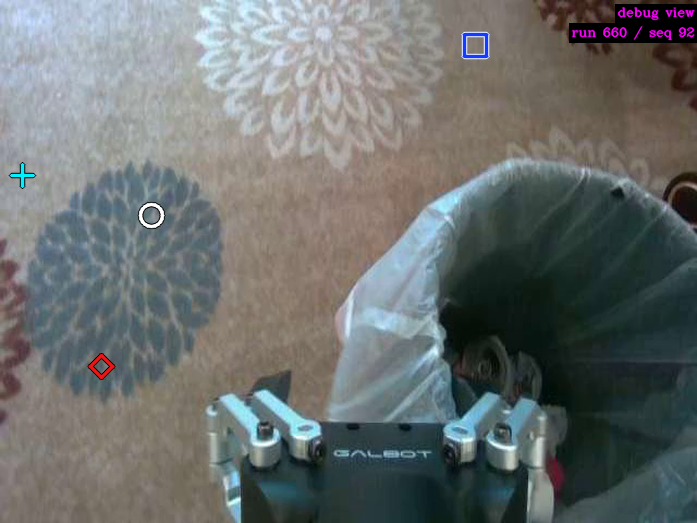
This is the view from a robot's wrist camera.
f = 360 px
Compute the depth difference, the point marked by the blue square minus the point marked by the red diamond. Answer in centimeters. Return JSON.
{"estimate_cm": 23.7}

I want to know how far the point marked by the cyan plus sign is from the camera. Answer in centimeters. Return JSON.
{"estimate_cm": 52.2}

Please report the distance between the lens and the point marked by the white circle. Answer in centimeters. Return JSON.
{"estimate_cm": 51.0}

